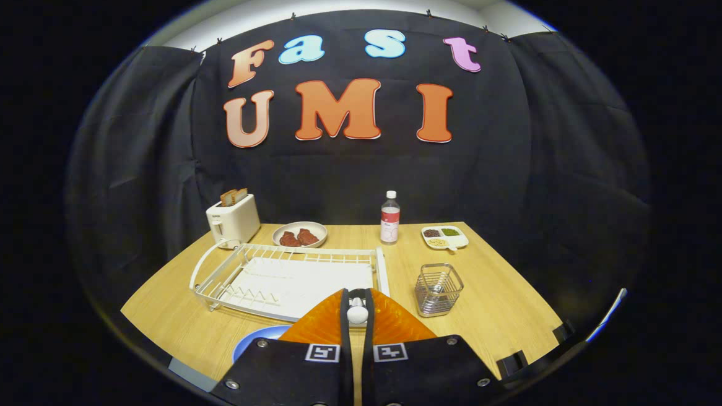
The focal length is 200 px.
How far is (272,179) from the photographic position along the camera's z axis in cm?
80.3

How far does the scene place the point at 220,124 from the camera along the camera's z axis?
0.719 metres

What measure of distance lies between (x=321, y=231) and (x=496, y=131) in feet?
2.902

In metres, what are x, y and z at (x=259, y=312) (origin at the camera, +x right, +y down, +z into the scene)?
(-0.181, 0.224, 0.279)

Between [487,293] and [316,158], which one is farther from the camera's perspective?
[316,158]

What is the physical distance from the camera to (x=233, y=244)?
539 millimetres

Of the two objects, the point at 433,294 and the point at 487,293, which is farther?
the point at 487,293

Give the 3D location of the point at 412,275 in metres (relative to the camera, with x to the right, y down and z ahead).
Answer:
(0.129, 0.204, 0.462)

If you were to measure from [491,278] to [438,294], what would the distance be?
245mm

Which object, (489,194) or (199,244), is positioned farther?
(489,194)

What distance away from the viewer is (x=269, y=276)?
433mm

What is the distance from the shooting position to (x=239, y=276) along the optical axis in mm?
418

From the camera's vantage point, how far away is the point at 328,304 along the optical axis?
113 millimetres

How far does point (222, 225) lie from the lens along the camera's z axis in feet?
1.688

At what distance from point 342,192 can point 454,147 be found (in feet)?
1.678

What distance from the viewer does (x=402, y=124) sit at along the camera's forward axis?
72.6 centimetres

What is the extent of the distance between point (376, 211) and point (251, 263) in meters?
0.533

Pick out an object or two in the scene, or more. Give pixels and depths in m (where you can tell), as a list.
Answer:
- white wire dish rack [244,273]
- small divided dish [444,237]: 0.627 m
- small white spoon [357,314]: 0.103 m
- table [511,310]
- bottle [390,218]: 0.594 m
- wire basket [438,289]
